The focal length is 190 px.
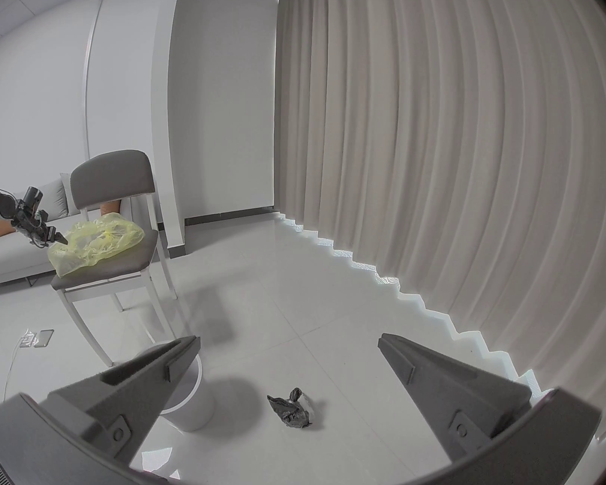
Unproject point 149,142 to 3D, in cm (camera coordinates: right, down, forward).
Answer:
(-145.6, -96.3, 139.5)

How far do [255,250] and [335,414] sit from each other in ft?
4.066

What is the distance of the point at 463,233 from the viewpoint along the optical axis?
73.5cm

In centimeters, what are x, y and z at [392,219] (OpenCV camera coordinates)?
(51.8, -12.8, 106.8)

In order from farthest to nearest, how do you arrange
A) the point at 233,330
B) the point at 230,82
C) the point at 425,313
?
1. the point at 230,82
2. the point at 425,313
3. the point at 233,330

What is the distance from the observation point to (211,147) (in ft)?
5.872

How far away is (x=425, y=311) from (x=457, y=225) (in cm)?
49.1

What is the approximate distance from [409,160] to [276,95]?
71.10 inches

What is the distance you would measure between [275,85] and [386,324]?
249.6 cm

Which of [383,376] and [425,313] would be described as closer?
[383,376]

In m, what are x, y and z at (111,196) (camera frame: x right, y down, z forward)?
(-0.811, -0.198, 0.585)

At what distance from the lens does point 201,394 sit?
38.4cm

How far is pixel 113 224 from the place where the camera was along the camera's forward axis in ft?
1.551

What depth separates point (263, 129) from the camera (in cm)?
201.7

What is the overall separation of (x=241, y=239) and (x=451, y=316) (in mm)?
1637

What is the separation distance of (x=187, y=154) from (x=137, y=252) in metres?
1.617

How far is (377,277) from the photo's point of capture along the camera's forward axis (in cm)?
125.2

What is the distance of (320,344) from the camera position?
0.774 meters

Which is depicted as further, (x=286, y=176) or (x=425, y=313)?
(x=286, y=176)

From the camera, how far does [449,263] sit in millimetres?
803

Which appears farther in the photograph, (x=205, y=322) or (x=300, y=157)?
(x=300, y=157)

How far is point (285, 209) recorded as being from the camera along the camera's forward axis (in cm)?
215.7

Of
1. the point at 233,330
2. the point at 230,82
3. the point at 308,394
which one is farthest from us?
the point at 230,82
